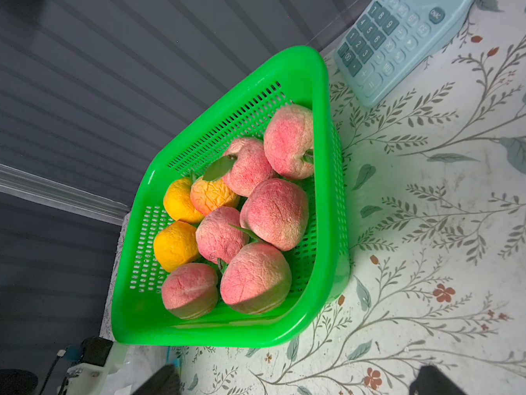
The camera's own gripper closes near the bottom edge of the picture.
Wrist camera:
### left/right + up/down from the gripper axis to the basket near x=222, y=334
6.7cm left and 8.1cm down

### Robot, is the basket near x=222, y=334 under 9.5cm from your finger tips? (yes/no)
No

